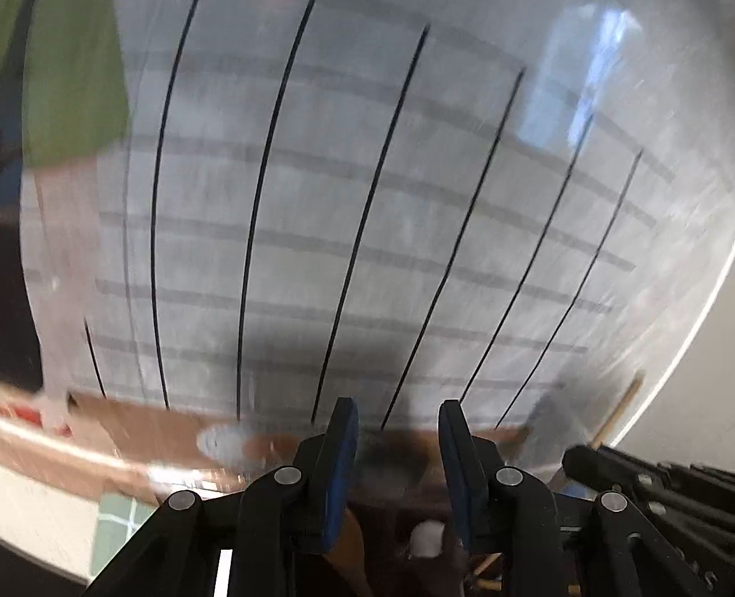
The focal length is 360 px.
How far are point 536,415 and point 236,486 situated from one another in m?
0.207

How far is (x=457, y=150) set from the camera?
0.399 ft

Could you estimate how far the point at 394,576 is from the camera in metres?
0.141

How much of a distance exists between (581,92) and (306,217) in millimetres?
127

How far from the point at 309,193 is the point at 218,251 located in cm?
4.1

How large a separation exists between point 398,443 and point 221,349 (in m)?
0.118

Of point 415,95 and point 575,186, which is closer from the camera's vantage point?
point 415,95

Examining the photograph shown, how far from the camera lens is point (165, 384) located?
15.3cm

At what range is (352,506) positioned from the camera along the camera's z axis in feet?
0.515

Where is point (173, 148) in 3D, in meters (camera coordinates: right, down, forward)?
(-0.069, -0.053, 0.104)

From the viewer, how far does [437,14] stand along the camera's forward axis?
93 millimetres

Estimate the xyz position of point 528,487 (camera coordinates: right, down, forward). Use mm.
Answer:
(36, 43, 67)

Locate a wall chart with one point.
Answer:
(394, 184)

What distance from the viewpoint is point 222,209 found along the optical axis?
119 mm

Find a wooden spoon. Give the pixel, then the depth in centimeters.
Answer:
[357, 553], 14.3 centimeters

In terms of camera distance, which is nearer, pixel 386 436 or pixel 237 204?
pixel 237 204

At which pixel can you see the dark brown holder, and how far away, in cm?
(394,594), 13.0 cm

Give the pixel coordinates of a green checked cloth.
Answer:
[117, 518]

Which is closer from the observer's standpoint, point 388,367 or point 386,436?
point 388,367

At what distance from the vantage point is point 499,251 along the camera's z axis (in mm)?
147

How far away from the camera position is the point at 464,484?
2.93 inches
